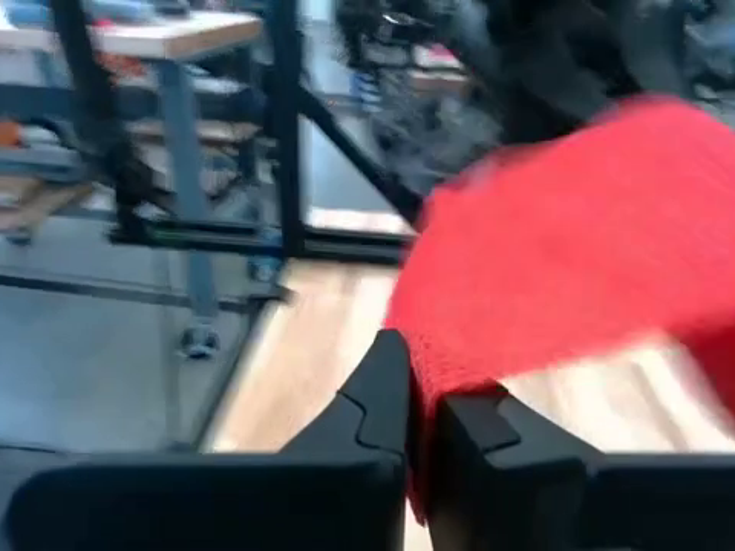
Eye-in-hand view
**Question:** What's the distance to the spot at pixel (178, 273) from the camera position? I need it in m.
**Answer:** 2.089 meters.

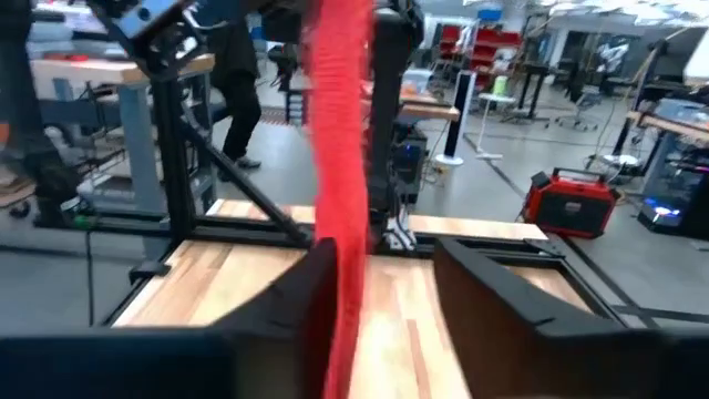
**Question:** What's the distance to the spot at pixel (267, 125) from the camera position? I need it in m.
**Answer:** 4.223 meters.

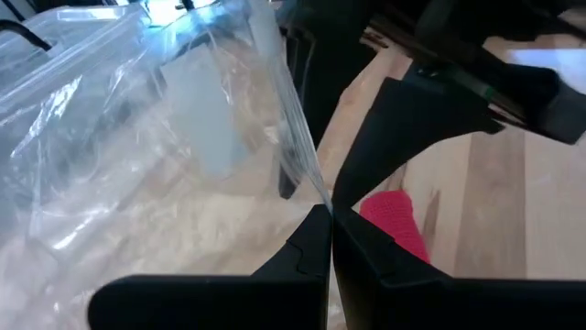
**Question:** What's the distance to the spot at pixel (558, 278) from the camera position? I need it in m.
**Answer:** 0.197 meters.

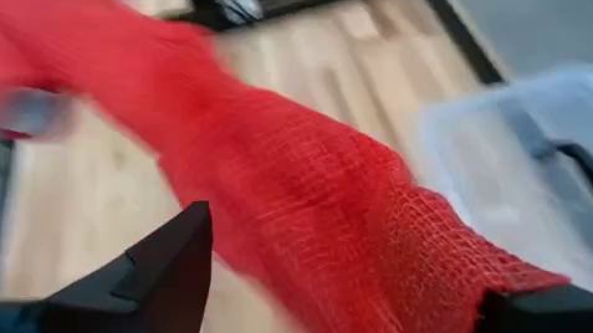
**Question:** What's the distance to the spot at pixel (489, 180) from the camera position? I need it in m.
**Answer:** 0.440 meters.

